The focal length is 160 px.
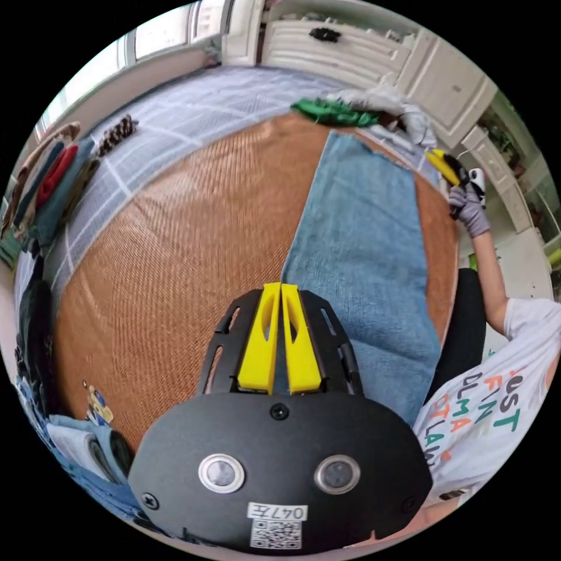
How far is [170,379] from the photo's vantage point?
0.781ft

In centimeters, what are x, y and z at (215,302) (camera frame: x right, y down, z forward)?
(-12.3, 3.3, 28.8)

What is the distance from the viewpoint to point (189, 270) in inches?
11.68

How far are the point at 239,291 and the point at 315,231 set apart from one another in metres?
0.199

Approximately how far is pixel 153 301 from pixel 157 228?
0.175 meters

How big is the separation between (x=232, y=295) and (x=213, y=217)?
0.186m

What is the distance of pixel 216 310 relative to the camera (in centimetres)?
28.4

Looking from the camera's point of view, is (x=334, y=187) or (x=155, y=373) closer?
(x=155, y=373)

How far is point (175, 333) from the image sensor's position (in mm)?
263

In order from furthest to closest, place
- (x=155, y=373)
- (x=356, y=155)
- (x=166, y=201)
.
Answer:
(x=356, y=155)
(x=166, y=201)
(x=155, y=373)

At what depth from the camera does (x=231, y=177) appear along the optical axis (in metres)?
0.370

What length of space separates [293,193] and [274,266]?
0.201 meters

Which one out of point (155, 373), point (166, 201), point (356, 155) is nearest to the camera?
point (155, 373)

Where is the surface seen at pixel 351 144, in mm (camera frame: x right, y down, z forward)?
(278, -563, 481)

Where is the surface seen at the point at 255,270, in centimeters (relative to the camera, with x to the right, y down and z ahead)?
(-5.1, -2.9, 31.1)

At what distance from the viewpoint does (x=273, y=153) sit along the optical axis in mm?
412

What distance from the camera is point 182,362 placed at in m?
0.251

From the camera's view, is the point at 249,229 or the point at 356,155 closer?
the point at 249,229

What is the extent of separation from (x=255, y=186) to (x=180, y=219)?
0.199m

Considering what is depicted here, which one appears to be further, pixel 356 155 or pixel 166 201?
pixel 356 155

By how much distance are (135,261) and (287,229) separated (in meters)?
0.356

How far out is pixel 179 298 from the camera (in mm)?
281

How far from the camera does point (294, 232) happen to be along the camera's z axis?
340mm
